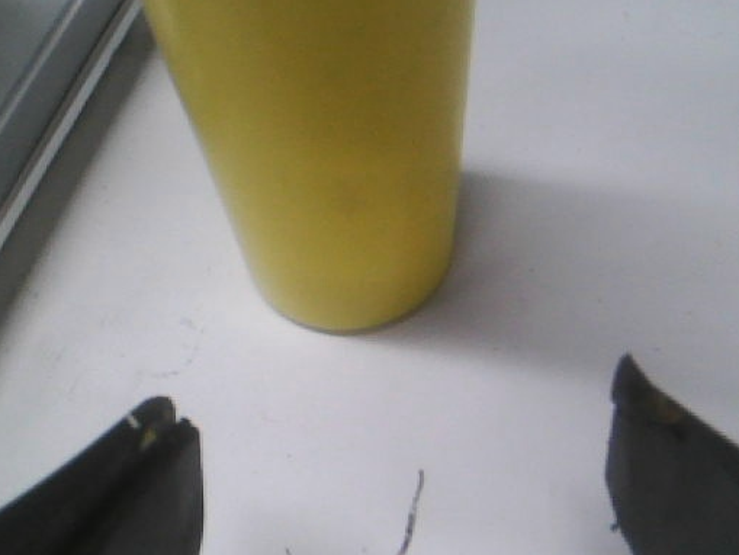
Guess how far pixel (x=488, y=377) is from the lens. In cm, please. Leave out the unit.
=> 19.2
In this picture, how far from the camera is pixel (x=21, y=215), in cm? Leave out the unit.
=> 22.8
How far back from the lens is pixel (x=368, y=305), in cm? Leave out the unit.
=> 18.5
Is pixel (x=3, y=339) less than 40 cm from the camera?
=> yep
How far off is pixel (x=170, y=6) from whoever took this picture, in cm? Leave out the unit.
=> 11.1
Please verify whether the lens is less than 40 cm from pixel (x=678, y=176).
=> yep
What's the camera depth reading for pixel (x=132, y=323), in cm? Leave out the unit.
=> 20.6
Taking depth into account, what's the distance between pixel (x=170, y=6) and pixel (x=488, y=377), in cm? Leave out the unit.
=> 12.3
